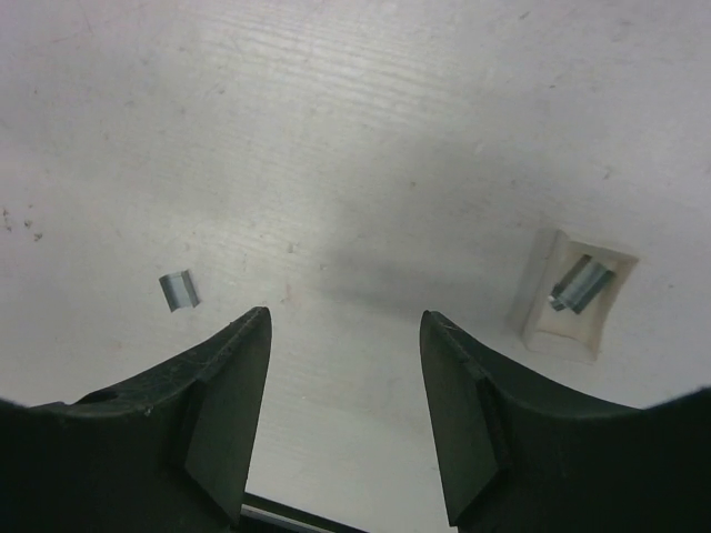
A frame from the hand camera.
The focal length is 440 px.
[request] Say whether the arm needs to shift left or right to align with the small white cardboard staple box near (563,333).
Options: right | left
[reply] right
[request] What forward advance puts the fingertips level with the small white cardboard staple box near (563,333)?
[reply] 2.2 cm
